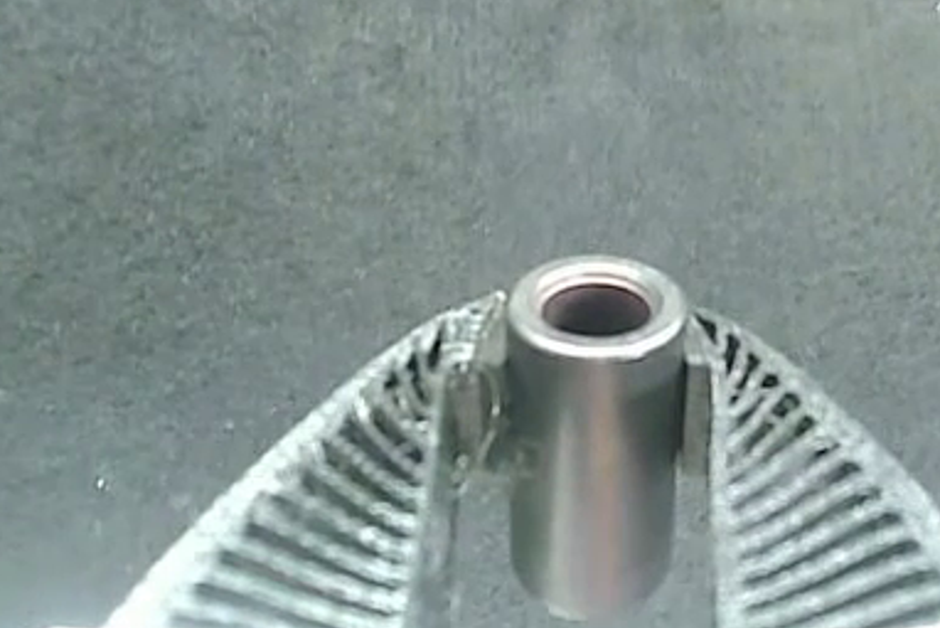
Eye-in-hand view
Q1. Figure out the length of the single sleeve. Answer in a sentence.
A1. I'd put the single sleeve at 4.4 cm.

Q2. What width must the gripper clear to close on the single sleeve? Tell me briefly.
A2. 2.1 cm, roughly.

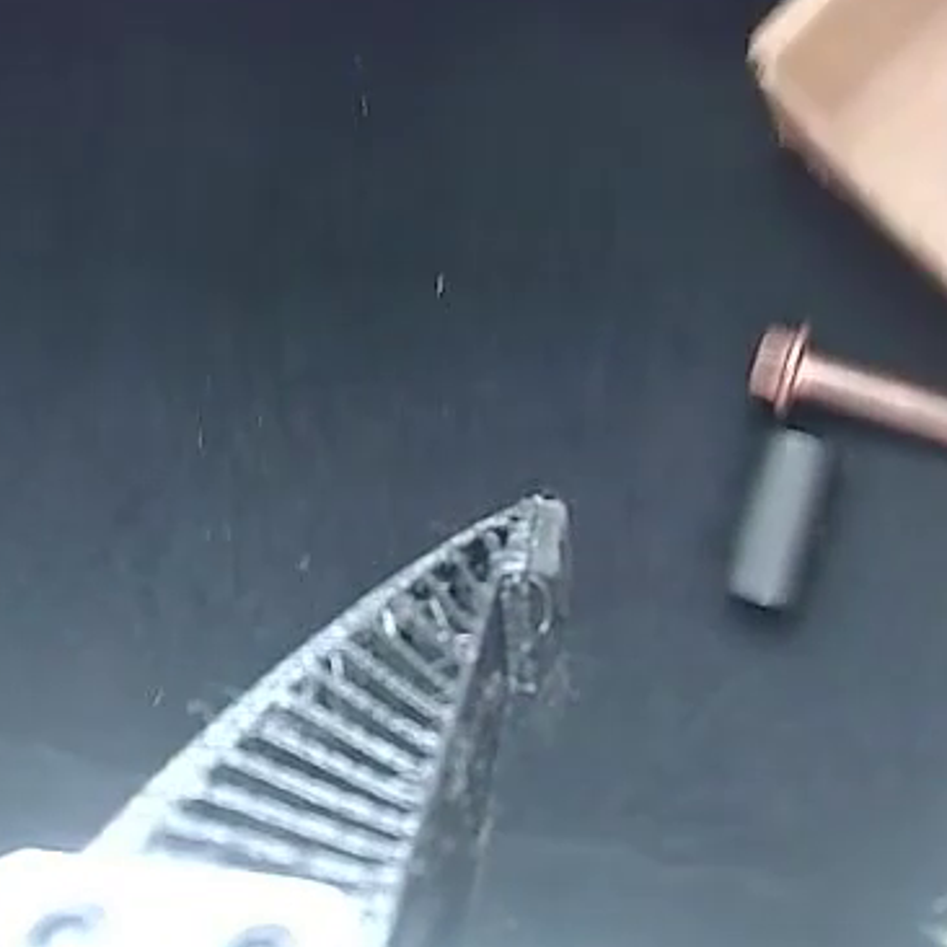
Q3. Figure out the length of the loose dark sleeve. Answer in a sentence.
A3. I'd put the loose dark sleeve at 3.8 cm.

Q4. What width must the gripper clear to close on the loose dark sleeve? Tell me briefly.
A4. 1.4 cm, roughly.

